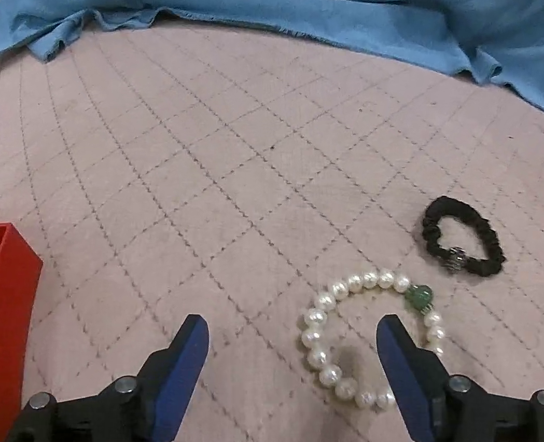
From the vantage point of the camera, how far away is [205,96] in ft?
0.739

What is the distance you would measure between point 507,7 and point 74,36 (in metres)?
0.558

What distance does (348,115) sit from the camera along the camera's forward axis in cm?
22.4

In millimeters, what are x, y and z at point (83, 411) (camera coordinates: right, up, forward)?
(-53, -51, 64)

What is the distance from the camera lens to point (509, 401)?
56 mm

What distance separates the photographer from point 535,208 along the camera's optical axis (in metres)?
0.190

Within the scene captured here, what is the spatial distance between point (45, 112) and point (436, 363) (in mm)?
312

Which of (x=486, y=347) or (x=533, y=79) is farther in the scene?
(x=533, y=79)

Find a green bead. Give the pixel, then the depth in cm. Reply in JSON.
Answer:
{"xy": [420, 297], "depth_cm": 14.1}

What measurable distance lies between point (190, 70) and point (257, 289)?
0.670 ft

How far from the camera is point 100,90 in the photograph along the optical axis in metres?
0.231

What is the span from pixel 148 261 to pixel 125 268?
1.2 centimetres

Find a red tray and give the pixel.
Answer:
(6,305)

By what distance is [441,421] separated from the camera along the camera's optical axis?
56 mm

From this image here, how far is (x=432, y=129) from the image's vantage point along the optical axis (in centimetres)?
22.7

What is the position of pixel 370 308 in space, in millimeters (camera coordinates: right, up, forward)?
(46, -41, 141)

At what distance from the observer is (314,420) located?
0.363ft

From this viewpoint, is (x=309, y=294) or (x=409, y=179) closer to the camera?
(x=309, y=294)

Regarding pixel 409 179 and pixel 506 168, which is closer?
pixel 409 179

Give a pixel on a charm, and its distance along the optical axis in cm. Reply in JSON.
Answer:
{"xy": [454, 262], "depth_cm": 15.2}
